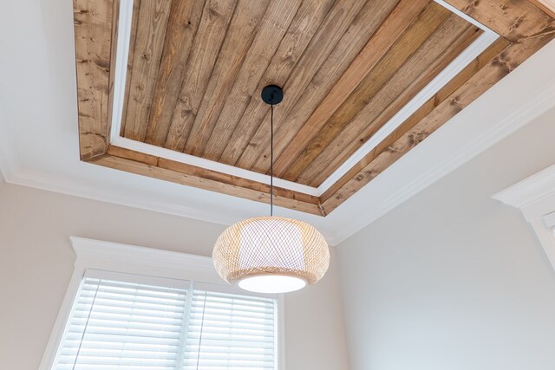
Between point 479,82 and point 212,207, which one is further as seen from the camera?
point 212,207

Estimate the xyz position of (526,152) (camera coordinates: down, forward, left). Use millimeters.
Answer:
(-179, 1817, -1393)

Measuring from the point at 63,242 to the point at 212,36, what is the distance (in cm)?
177

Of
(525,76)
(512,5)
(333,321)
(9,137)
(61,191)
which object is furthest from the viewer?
(333,321)

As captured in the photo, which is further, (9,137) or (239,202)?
(239,202)

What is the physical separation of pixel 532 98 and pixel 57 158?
116 inches

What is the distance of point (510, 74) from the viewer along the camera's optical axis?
167 centimetres

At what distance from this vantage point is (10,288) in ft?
6.62

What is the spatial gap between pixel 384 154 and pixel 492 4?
3.31 ft

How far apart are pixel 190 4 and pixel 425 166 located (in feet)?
5.90

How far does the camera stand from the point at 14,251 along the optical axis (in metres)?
2.12

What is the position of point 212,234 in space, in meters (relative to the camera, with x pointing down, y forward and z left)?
(0.43, 2.80, 0.56)

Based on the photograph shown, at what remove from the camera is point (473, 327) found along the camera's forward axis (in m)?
1.86

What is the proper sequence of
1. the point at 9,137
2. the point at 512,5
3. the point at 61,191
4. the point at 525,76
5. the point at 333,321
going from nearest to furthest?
the point at 512,5
the point at 525,76
the point at 9,137
the point at 61,191
the point at 333,321

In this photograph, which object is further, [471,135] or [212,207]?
[212,207]

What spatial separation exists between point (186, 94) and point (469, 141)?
5.82ft

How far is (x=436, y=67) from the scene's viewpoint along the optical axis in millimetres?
1744

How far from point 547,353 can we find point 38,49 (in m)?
2.80

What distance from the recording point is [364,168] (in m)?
2.31

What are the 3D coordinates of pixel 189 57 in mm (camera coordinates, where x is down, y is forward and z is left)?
(-660, 1685, 456)

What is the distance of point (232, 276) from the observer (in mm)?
1438

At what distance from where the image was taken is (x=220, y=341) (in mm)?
2379

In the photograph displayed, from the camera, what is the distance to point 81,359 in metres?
1.99
